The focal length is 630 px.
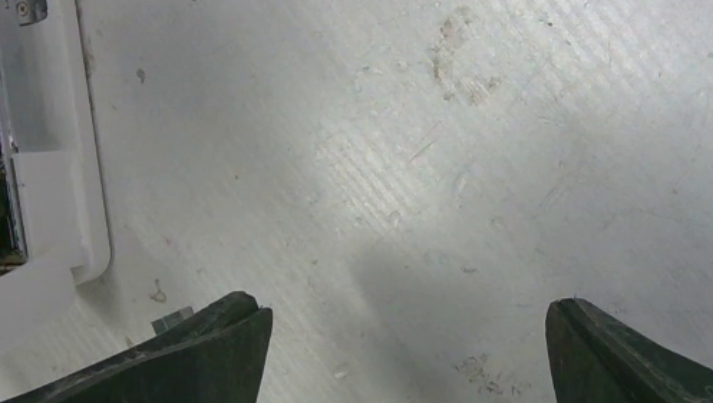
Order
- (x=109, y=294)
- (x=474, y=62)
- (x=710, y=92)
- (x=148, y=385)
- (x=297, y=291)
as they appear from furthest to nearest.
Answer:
1. (x=109, y=294)
2. (x=297, y=291)
3. (x=474, y=62)
4. (x=710, y=92)
5. (x=148, y=385)

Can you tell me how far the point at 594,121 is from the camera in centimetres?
15.7

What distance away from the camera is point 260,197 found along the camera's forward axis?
0.640 ft

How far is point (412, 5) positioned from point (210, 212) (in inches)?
3.51

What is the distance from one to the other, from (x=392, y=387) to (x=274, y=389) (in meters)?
0.040

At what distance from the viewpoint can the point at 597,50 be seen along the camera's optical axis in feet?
0.508

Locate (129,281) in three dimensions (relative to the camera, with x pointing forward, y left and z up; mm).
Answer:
(217, 76, -27)

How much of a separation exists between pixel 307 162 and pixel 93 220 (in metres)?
0.077

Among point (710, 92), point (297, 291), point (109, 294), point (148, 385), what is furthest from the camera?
point (109, 294)

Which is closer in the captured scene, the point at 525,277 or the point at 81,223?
the point at 525,277

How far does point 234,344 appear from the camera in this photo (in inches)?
4.99

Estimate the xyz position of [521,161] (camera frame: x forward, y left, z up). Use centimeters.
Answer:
(16.4, -4.4, 1.1)

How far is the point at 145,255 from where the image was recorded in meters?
0.214

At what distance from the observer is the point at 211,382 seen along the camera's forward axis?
112 millimetres

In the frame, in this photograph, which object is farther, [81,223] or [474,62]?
[81,223]

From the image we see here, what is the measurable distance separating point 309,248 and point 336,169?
0.084 ft

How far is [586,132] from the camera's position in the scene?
0.158 meters

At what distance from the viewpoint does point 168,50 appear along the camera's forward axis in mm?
202

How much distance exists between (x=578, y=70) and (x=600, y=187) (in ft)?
0.100

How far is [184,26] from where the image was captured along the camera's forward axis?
199 millimetres

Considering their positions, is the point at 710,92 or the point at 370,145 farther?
the point at 370,145

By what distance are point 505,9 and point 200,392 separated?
0.119 m

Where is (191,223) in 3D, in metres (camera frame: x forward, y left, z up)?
(0.206, 0.052, -0.007)
